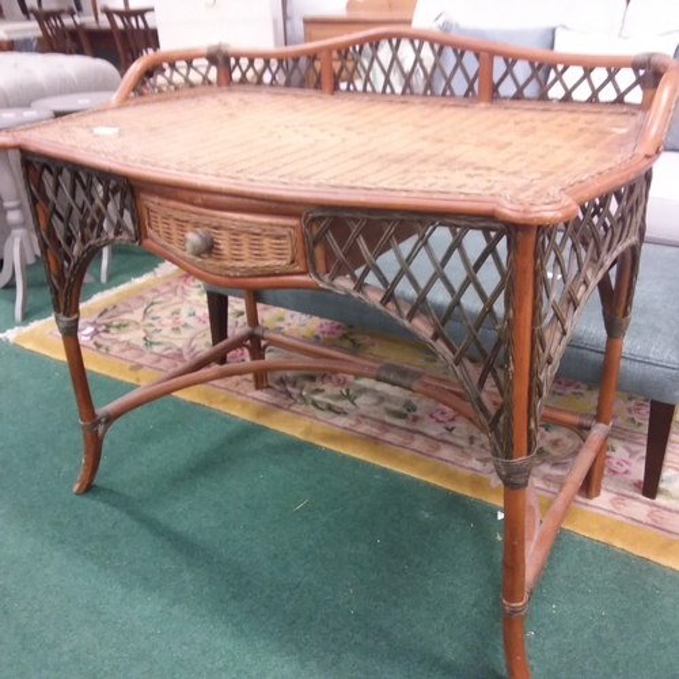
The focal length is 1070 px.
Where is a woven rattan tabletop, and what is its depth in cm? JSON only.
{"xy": [349, 145], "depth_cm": 187.9}
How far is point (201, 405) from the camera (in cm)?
266.7
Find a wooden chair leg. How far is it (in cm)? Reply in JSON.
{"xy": [656, 444], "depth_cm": 217.7}
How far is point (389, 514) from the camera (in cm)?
225.0
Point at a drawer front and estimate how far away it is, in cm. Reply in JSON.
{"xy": [227, 238], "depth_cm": 179.2}
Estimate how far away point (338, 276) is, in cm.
175.9
